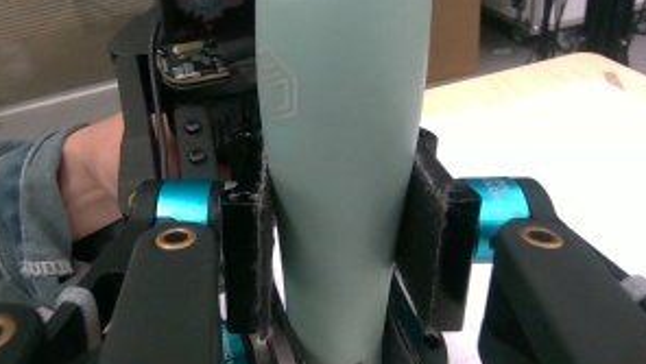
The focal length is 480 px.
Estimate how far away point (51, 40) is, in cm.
248.0
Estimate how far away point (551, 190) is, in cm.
40.2
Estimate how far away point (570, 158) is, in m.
0.434
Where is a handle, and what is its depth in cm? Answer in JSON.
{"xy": [339, 101], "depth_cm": 7.1}
